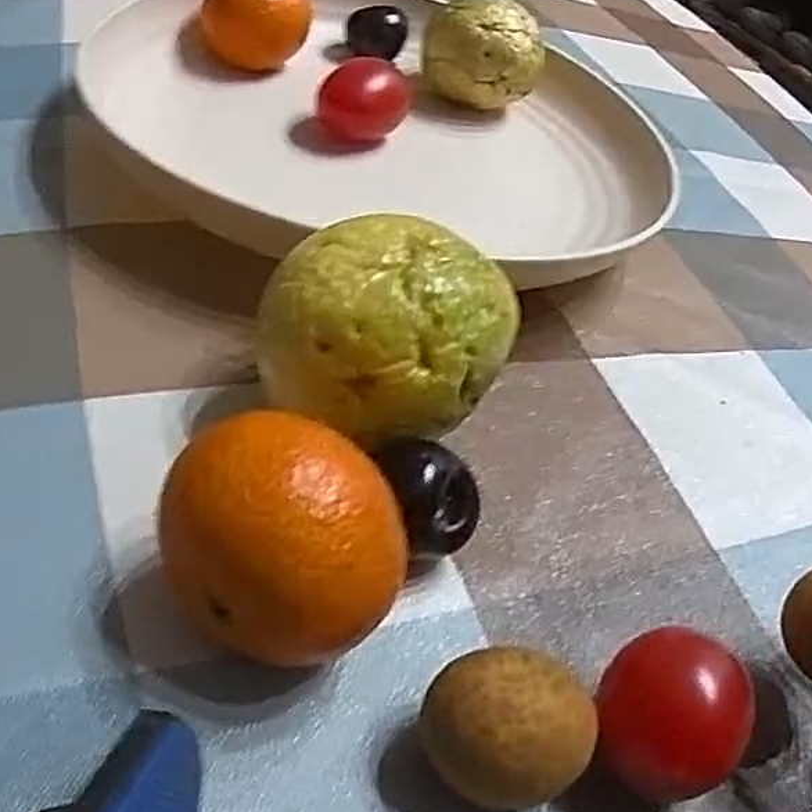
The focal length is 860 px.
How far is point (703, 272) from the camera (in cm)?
33.6
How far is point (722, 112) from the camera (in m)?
0.491
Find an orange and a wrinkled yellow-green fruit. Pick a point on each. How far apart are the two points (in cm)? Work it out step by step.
Orange: at (277, 523), depth ≈ 14.0 cm
Wrinkled yellow-green fruit: at (385, 322), depth ≈ 17.4 cm
Difference across the image ≈ 4.3 cm
Depth difference = 17.4 − 14.0 = 3.4 cm
Straight-line distance = √(difference across the image² + depth difference²) = √(4.3² + 3.4²) = 5.5 cm
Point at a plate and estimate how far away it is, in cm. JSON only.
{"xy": [563, 178], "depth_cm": 33.6}
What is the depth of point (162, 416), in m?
0.199
